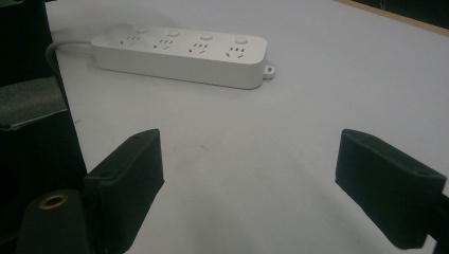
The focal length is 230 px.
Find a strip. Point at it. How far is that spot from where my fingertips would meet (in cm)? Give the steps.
Where the fingertips would meet: at (242, 140), depth ≈ 11.2 cm
Strip: at (181, 54), depth ≈ 24.4 cm
Ahead = object depth − fingertip depth = 24.4 − 11.2 = 13.2 cm
Right of the fingertips ≈ -5.4 cm
Down from the fingertips ≈ -8.3 cm
Total distance = √(ahead² + right² + down²) = √(13.2² + (-5.4)² + (-8.3)²) = 16.5 cm
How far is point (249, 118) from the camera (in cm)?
21.9
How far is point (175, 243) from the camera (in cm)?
13.8
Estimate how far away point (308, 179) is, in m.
0.17
